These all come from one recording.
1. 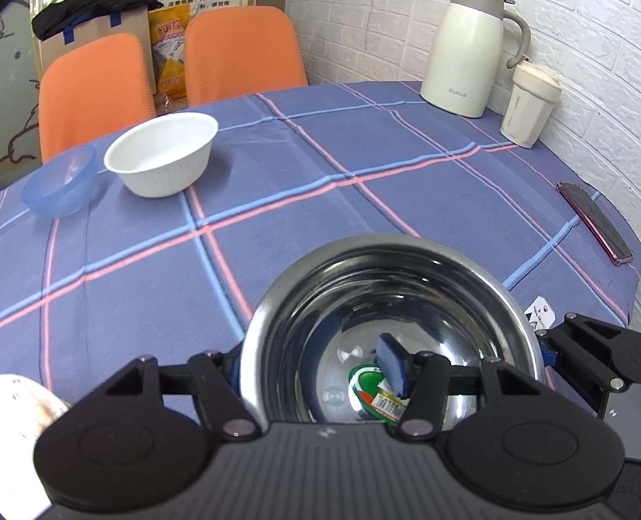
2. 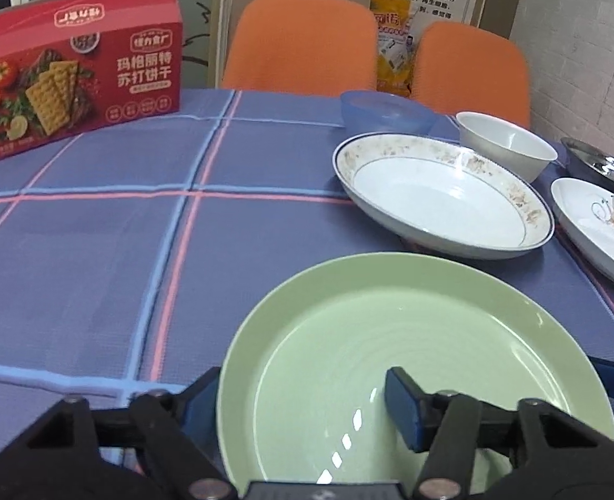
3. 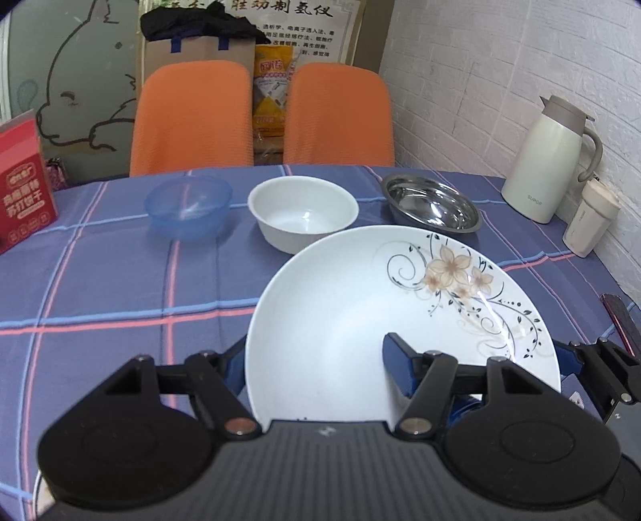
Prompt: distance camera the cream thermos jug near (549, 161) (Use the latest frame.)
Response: It's roughly 42.6 cm from the lens.

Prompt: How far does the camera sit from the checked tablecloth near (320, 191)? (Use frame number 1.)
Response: Estimated at 26.8 cm.

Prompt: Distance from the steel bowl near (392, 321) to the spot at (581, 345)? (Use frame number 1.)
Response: About 11.4 cm, straight-line.

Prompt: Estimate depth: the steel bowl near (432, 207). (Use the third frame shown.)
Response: 40.0 cm, roughly.

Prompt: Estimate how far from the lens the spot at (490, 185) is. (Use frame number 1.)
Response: The depth is 30.7 cm.

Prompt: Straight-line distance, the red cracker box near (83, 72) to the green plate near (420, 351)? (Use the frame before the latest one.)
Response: Approximately 39.3 cm.

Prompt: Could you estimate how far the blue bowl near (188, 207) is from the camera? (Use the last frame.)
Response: That's 33.5 cm.

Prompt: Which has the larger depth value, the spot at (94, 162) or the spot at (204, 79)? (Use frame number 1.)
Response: The spot at (204, 79) is further.

